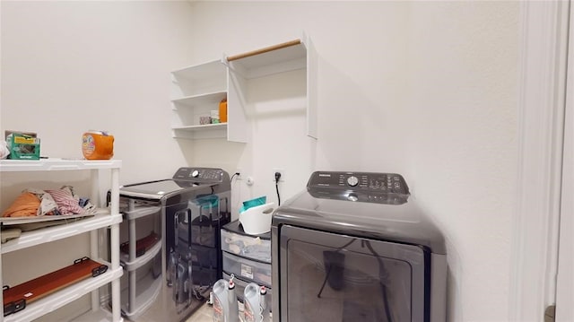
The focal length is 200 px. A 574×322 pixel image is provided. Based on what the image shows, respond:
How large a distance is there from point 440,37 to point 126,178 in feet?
6.95

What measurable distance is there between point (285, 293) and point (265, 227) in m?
0.57

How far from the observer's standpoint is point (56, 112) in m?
1.23

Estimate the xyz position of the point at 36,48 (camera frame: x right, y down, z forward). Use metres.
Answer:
(-1.43, -0.64, 1.16)

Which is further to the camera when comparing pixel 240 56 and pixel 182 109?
pixel 182 109

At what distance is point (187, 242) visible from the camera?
138 centimetres

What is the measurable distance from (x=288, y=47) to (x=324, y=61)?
1.08 feet

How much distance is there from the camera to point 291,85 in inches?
65.9

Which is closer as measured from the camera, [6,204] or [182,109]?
[6,204]

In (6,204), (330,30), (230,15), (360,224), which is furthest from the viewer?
(230,15)

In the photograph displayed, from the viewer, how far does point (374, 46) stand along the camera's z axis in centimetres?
143

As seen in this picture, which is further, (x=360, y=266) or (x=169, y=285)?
(x=169, y=285)

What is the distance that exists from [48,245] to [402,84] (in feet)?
7.92

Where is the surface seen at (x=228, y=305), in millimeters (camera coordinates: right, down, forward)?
(-374, 920, 1290)

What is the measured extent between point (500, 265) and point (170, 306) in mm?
1625

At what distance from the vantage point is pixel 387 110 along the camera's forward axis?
4.61ft

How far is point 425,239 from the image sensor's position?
0.61 m

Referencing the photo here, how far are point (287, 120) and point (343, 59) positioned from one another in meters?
0.62

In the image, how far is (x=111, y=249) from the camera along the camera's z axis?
120cm

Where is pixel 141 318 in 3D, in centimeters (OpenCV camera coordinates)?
(-94, 102, 131)

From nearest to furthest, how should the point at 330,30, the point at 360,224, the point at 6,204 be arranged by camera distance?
the point at 360,224 → the point at 6,204 → the point at 330,30

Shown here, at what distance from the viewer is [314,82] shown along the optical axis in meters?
1.52

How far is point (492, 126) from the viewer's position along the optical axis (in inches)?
19.2
